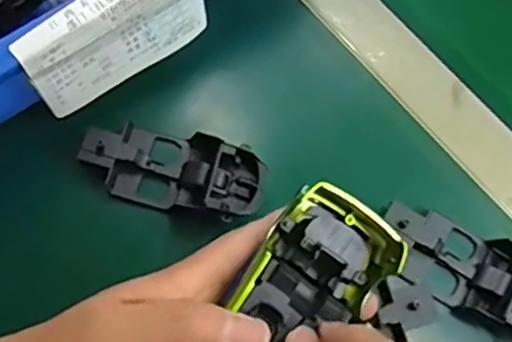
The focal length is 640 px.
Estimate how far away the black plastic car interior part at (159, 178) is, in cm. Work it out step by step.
Opposite edges: (77, 157), (263, 183)
True size ≈ 10.4 cm
Size in the image = sqrt((263 - 77)^2 + (183 - 157)^2) = 188 px
Depth = focal length * true size / size in the image = 640 * 10.4 / 188 = 35.4 cm
